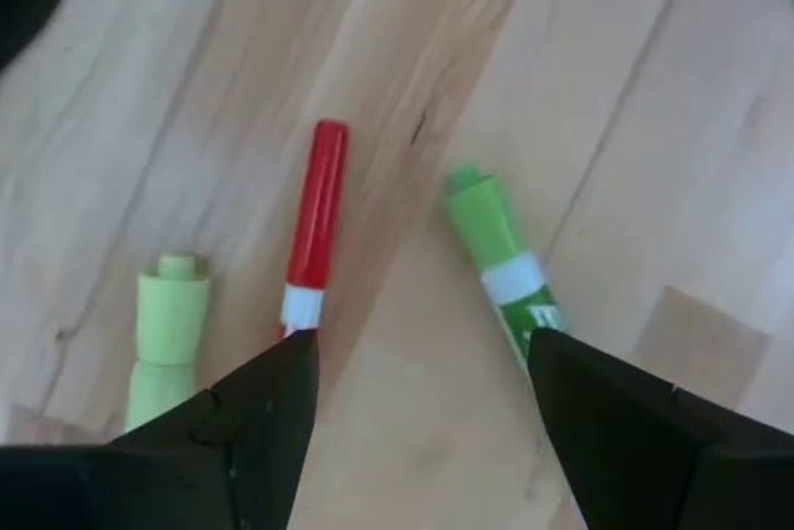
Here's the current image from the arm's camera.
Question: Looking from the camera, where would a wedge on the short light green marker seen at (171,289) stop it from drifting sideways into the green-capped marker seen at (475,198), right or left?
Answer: right

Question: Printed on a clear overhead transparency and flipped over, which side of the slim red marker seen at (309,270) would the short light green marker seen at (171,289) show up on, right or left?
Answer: right

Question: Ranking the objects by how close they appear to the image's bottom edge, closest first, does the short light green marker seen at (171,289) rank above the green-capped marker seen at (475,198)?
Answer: yes

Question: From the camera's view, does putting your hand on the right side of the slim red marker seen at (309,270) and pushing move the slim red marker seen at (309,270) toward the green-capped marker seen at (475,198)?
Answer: no

